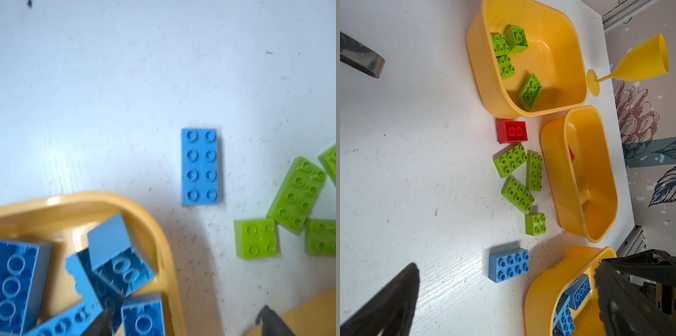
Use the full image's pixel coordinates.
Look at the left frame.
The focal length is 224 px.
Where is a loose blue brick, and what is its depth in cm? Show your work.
Location: (200, 166)
Endpoints: (199, 128), (200, 205)
Apparent size = √((200 − 199)² + (205 − 128)²) = 77 px
Actual size ≈ 6.3 cm
Depth = focal length × actual size / apparent size = 224 × 6.3 / 77 = 18.3 cm
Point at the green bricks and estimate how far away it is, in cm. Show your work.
Location: (297, 194)
Endpoints: (282, 226), (313, 164)
Apparent size = √((313 − 282)² + (226 − 164)²) = 69 px
Actual size ≈ 6.2 cm
Depth = focal length × actual size / apparent size = 224 × 6.2 / 69 = 20.1 cm
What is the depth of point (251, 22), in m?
0.229
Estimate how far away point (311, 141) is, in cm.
22.5
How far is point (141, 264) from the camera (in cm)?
18.9
